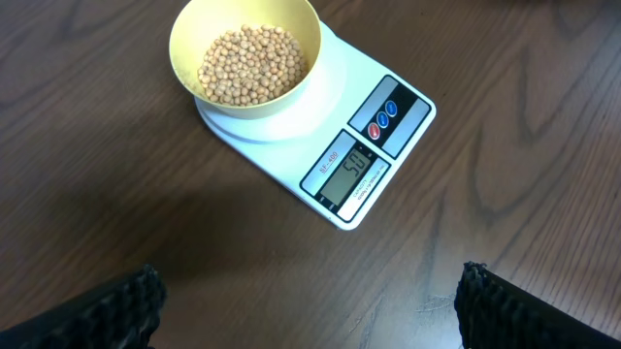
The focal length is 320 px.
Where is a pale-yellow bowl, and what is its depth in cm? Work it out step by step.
Location: (210, 17)
Edges: (171, 59), (316, 59)
Size in pixels = 316 - 171 = 145 px
Actual size ≈ 11.4 cm
Distance = focal length · actual size / size in pixels = 320 · 11.4 / 145 = 25.2 cm
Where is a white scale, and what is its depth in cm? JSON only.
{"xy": [333, 145], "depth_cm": 28.2}
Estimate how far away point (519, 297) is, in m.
0.074
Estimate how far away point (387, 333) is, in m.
0.255
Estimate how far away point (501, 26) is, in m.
0.347
